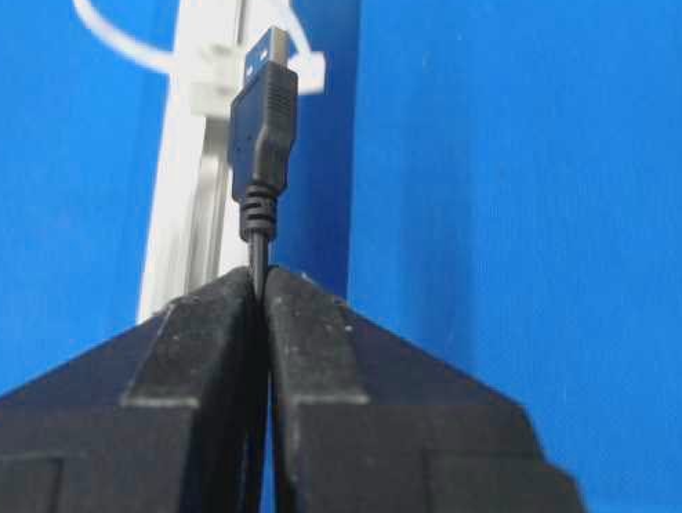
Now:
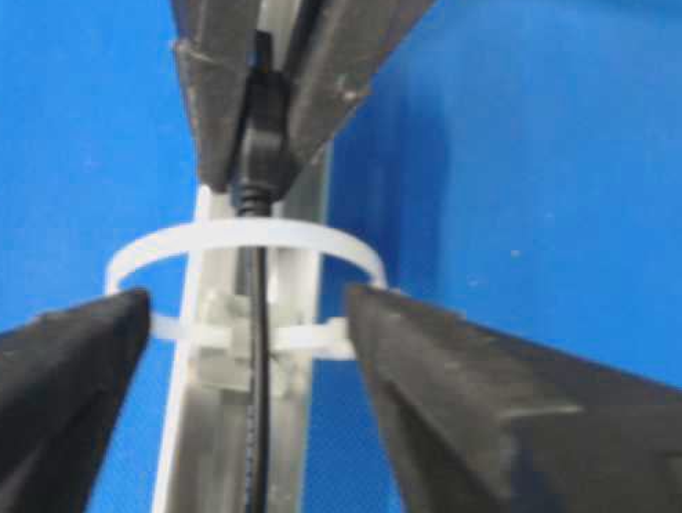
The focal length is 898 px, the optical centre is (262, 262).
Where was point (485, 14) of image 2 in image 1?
out of view
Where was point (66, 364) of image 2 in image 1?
on the gripper
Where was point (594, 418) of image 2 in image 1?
on the gripper
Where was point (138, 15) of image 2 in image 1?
out of view
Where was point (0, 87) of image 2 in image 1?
out of view
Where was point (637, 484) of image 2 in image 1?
on the gripper
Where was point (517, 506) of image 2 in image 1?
on the gripper
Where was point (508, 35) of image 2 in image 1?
out of view
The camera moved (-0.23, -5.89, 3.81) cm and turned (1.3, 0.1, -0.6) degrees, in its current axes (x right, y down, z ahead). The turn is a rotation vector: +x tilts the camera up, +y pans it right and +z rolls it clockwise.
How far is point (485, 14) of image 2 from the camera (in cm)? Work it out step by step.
Same point in image 1: out of view, so can't triangulate
Depth by eye: about 27.3 cm
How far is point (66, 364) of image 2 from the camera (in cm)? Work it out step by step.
Same point in image 1: it moves with the camera, so can't triangulate
Depth by eye: about 10.6 cm
